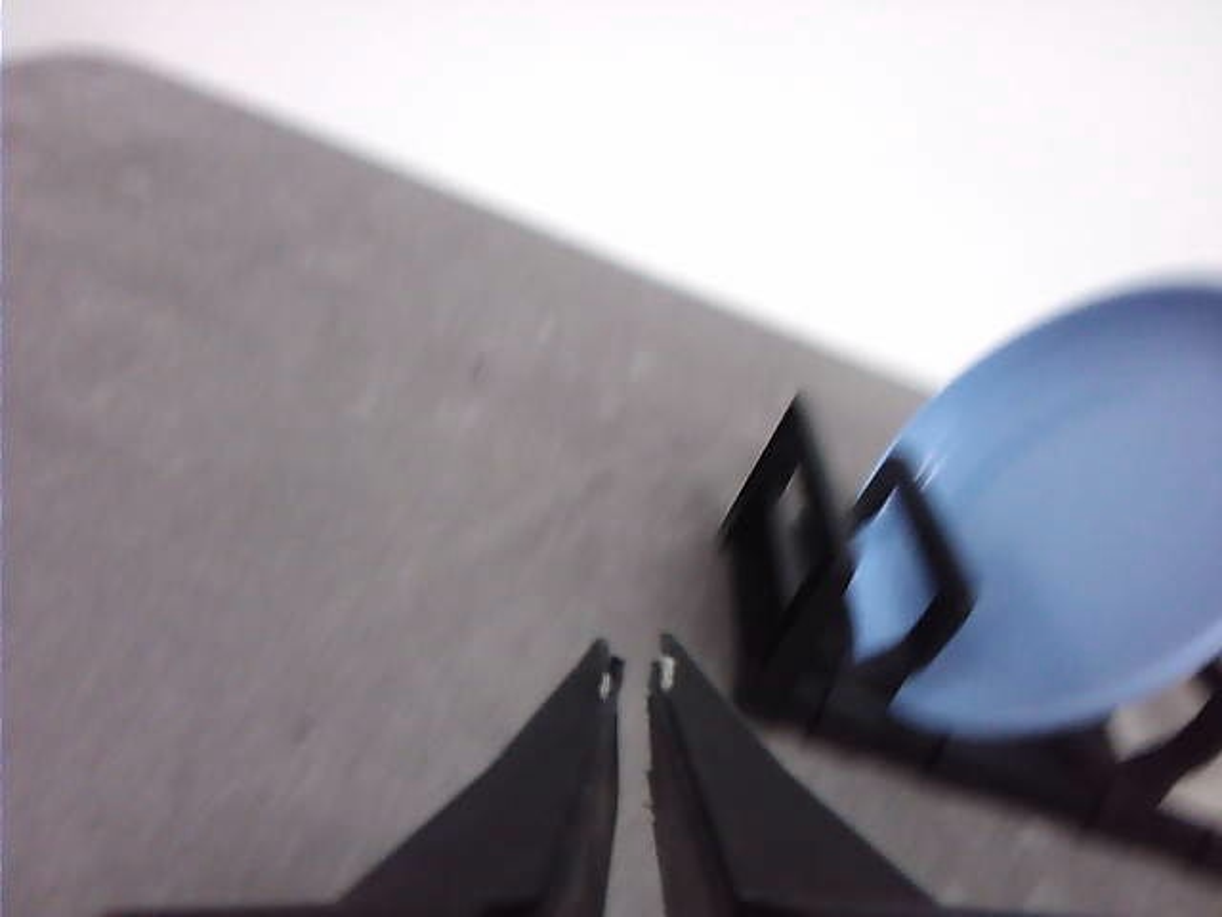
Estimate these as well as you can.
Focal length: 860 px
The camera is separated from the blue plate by 36.7 cm.
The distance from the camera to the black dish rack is 34.4 cm.
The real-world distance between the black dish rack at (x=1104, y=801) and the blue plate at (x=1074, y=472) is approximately 13.1 cm.
